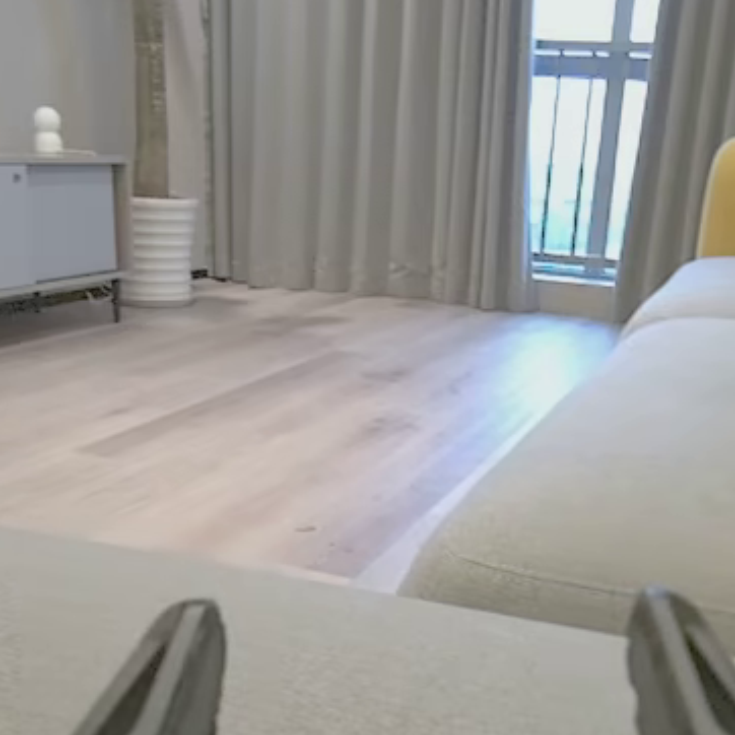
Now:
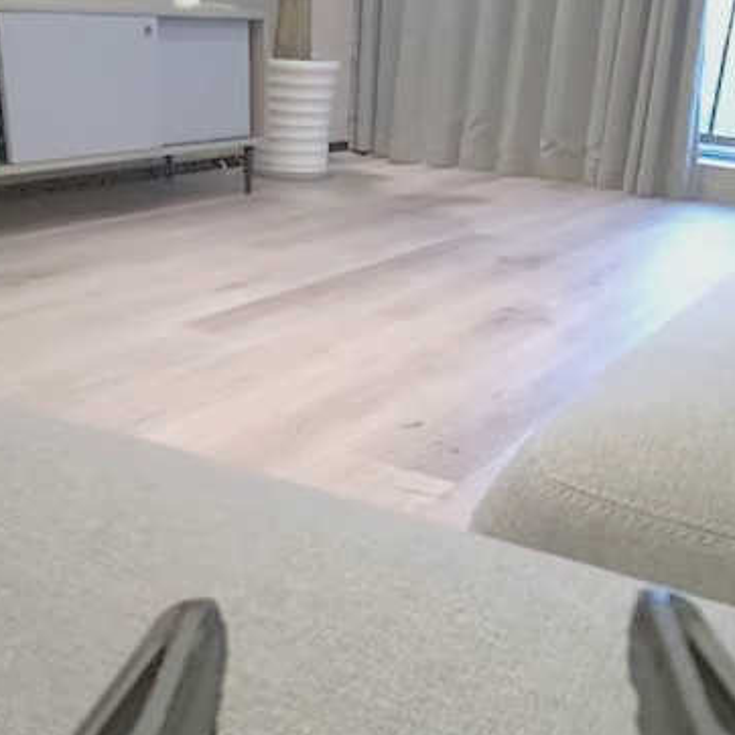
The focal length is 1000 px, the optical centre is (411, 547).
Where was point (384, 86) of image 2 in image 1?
[239, 218]
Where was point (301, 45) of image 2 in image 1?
[159, 184]
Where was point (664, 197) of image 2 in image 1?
[506, 310]
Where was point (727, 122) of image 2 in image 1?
[556, 242]
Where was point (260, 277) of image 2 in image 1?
[143, 401]
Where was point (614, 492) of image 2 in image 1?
[511, 564]
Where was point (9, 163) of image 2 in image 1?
out of view
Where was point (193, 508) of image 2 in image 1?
[213, 592]
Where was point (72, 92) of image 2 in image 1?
out of view
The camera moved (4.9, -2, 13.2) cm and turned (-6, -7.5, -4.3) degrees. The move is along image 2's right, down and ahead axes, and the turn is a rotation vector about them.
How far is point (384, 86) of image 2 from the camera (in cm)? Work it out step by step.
In image 1: (239, 218)
Lens distortion: small
Corrected for the turn = (239, 218) rotated by (6, 7.5, 4.3) degrees = (397, 95)
Parallax in x = 397 - 384 = 13 px
Pixels from centre = 397 - 411 = -14 px
Depth = (focal length * move right - pixels from centre * move ahead) / parallax = (1000 * 4.9 - (-14) * 13.2) / 13 = (4900 - (-184.8)) / 13 = 5084.8 / 13 = 391.1 cm
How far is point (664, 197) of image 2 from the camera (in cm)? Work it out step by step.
In image 1: (506, 310)
Lens distortion: small
Corrected for the turn = (506, 310) rotated by (6, 7.5, 4.3) degrees = (668, 203)
Parallax in y = 203 - 197 = 6 px, too small to triangulate
Depth: about 351.8 cm
